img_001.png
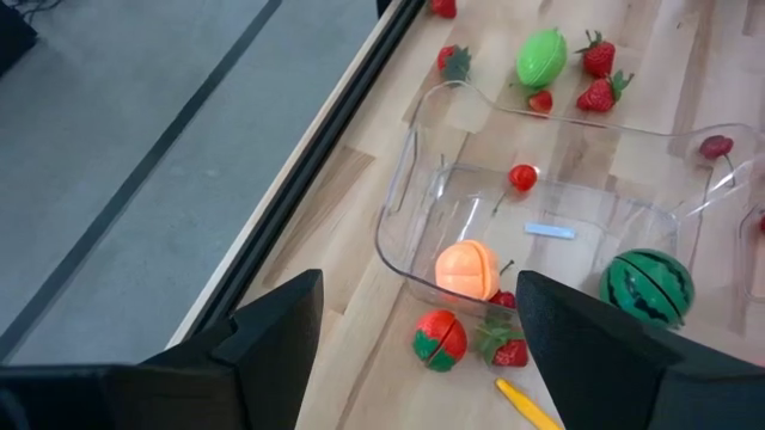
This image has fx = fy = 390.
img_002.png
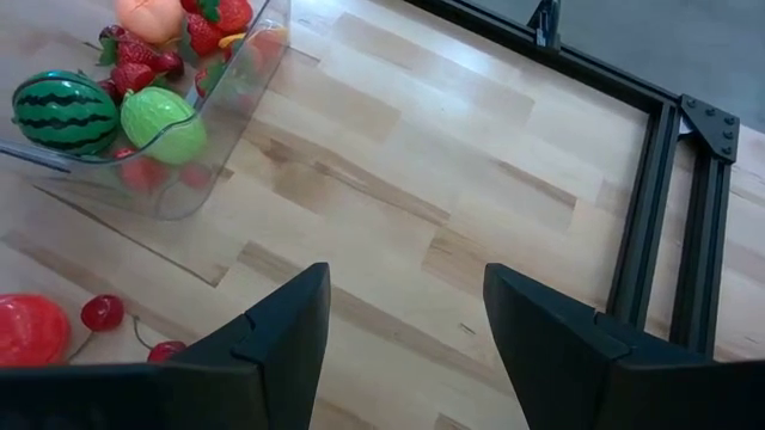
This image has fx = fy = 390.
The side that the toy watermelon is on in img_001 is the right.
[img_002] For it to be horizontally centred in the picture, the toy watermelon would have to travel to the right.
